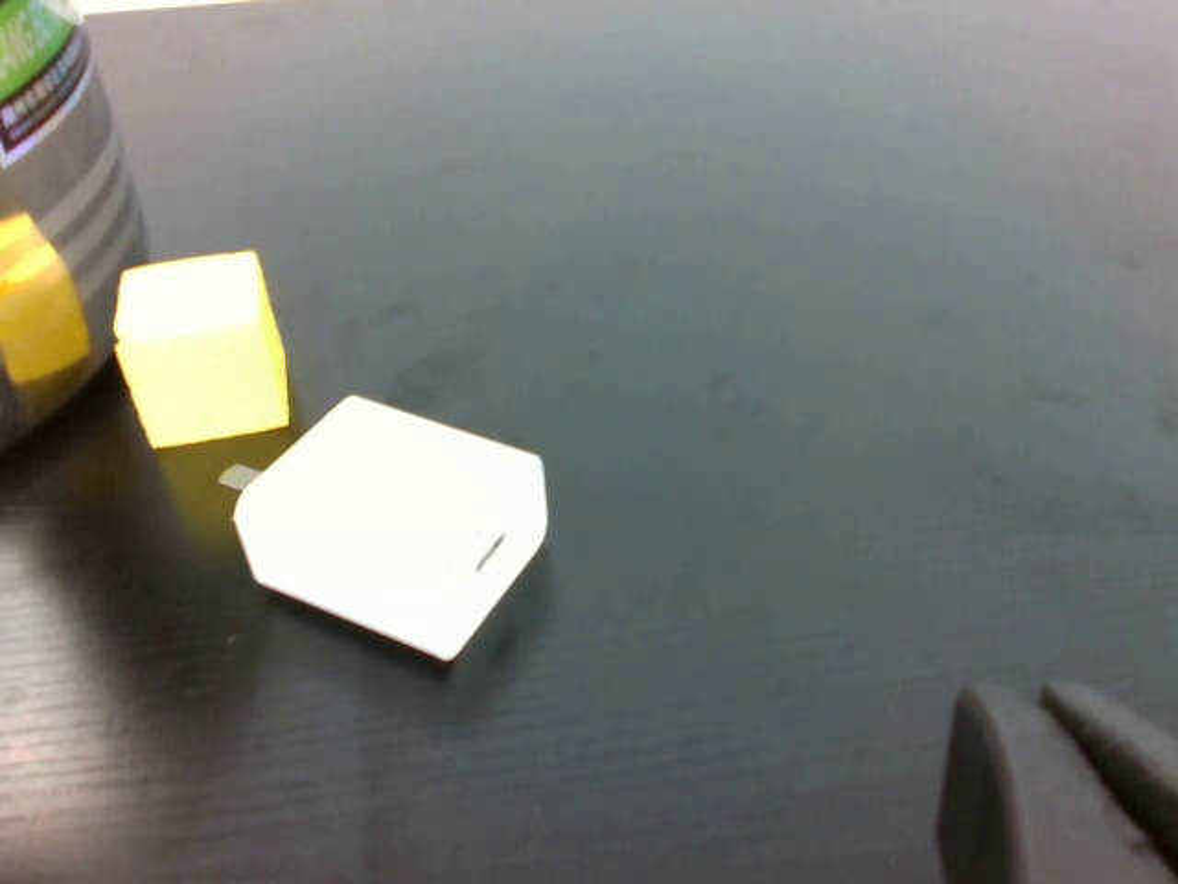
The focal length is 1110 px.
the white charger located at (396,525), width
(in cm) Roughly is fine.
About 6 centimetres, judging by the image.
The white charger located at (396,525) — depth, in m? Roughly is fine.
Around 0.22 metres.
